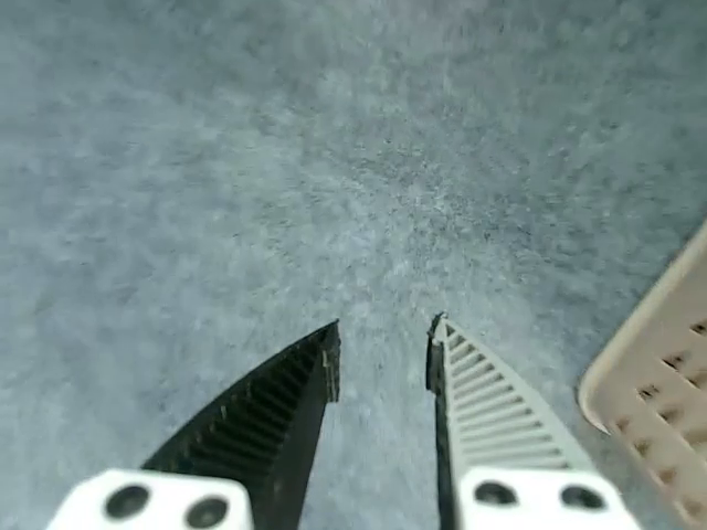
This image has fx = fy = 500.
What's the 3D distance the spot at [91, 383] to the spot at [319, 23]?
around 0.185 m
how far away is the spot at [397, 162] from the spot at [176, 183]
around 0.091 m
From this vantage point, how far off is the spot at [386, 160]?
around 0.201 m
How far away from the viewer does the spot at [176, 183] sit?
around 0.207 m
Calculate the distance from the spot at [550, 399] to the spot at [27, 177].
around 0.243 m
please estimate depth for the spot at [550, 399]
around 0.220 m
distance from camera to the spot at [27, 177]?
around 0.209 m
